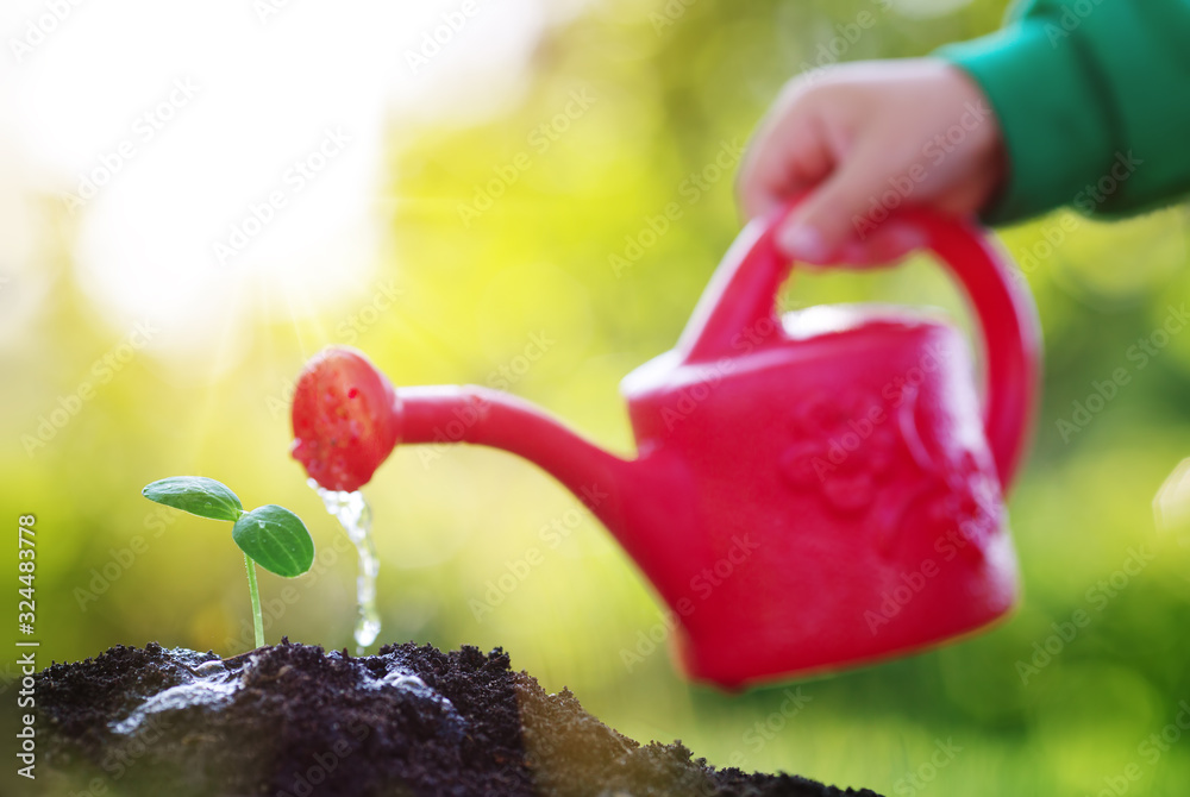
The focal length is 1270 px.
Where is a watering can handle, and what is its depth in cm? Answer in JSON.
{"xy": [963, 258], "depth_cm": 43.9}
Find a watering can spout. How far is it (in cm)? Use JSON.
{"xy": [442, 418], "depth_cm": 34.6}
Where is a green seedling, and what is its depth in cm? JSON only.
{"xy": [248, 531], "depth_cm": 31.6}
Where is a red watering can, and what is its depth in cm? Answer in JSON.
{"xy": [769, 463], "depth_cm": 39.1}
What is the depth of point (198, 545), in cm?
55.6
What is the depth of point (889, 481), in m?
0.40
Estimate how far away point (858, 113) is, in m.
0.47
